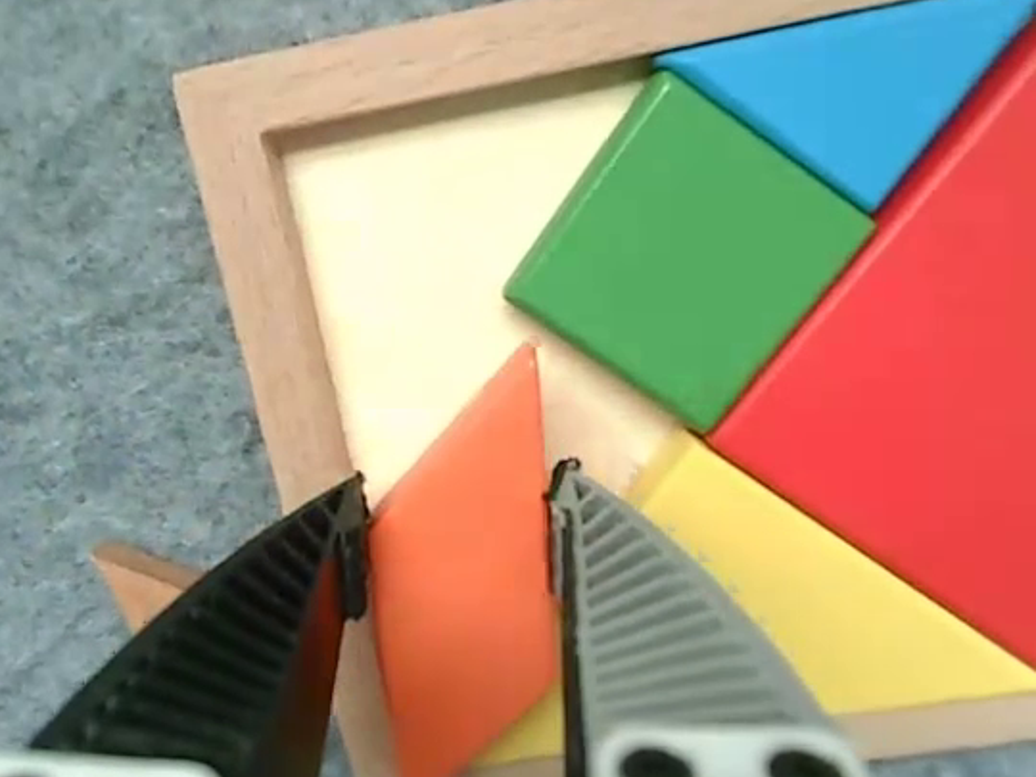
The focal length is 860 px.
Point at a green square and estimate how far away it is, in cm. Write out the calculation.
Pixel: (691, 244)
Opposite edges: (607, 366), (769, 144)
Span in the image = sqrt((769 - 607)^2 + (366 - 144)^2) = 275 px
Physical span ≈ 3.5 cm
Depth = focal length * physical span / span in the image = 860 * 3.5 / 275 = 10.9 cm
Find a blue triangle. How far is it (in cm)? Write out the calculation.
Pixel: (862, 83)
Opposite edges: (845, 16), (884, 200)
Span in the image = sqrt((884 - 845)^2 + (200 - 16)^2) = 188 px
Physical span ≈ 2.3 cm
Depth = focal length * physical span / span in the image = 860 * 2.3 / 188 = 10.5 cm
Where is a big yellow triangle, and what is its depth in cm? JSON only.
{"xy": [825, 609], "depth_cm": 12.8}
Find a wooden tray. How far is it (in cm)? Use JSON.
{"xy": [242, 244], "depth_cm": 11.9}
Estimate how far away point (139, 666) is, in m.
0.089
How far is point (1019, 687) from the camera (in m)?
0.130
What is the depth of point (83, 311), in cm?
13.3
